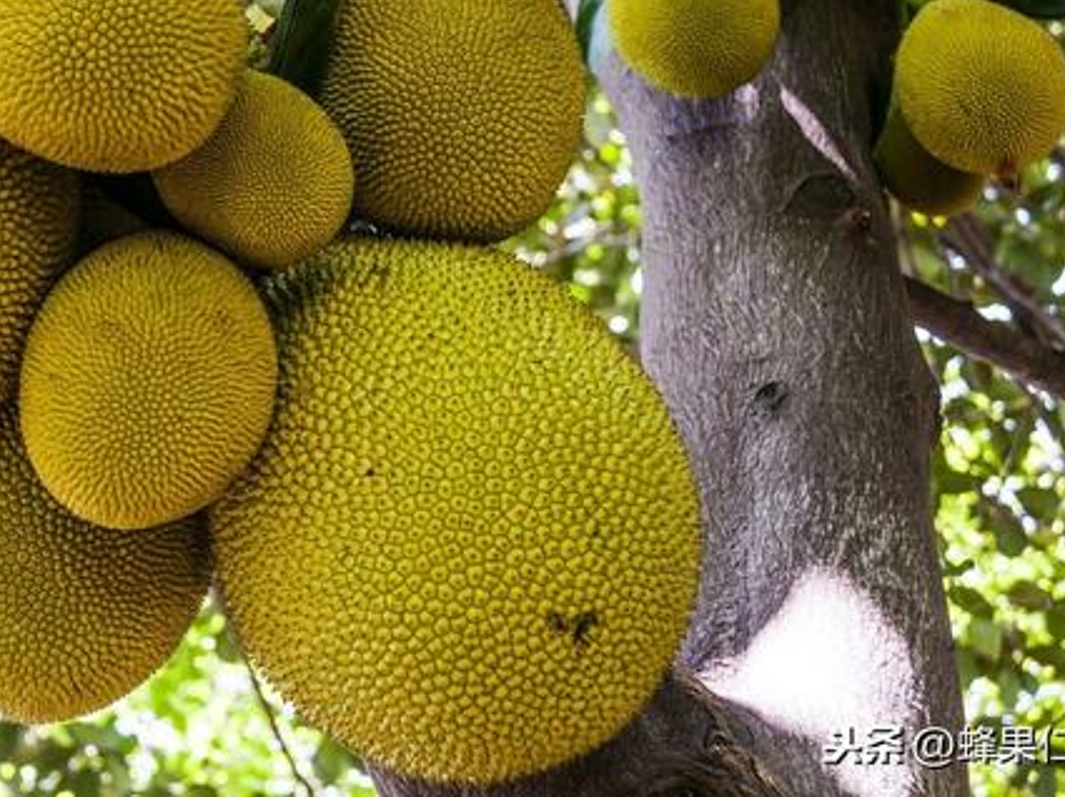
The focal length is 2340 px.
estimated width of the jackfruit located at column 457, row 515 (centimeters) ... 27
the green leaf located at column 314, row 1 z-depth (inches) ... 58
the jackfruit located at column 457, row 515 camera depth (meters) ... 1.28
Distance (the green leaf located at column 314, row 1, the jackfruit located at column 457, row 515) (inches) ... 14
